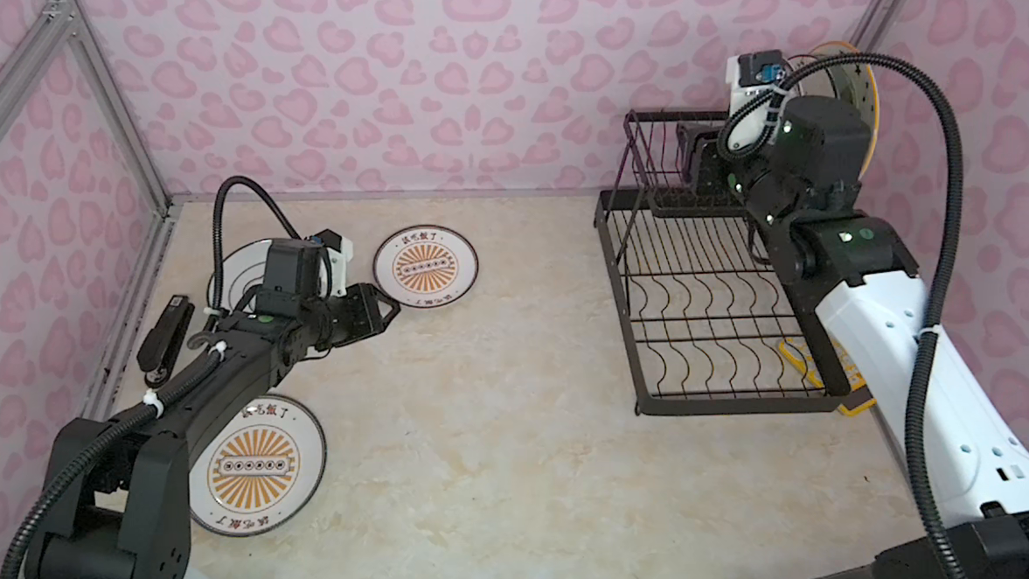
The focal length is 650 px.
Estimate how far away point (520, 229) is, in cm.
118.0
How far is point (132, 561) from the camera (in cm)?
44.8
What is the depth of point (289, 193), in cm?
127.8
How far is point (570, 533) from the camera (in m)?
0.850
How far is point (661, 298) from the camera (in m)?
1.058
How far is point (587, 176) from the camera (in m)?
1.252
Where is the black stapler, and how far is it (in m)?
(178, 311), 1.046 m
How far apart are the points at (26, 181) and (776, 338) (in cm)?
111.7
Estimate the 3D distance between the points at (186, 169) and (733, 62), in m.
0.962
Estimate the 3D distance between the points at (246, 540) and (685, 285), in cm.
75.9
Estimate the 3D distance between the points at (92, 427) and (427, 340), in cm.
61.3
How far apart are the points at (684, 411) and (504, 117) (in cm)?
55.6
